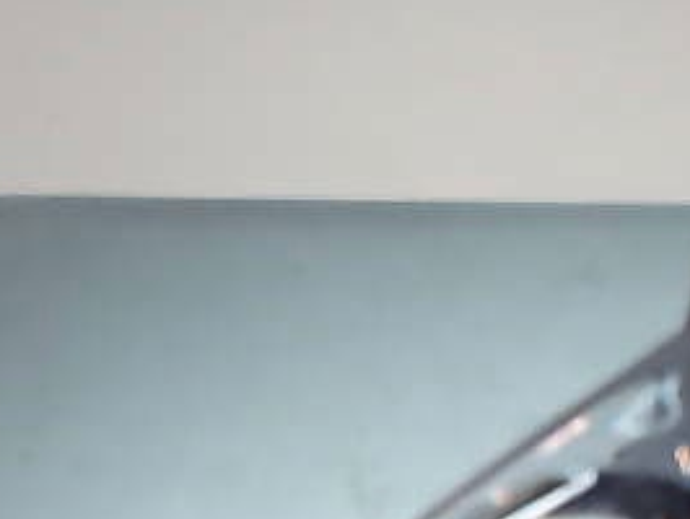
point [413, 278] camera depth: 25.2 cm
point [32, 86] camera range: 33.1 cm
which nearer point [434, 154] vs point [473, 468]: point [473, 468]
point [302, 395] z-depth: 22.4 cm
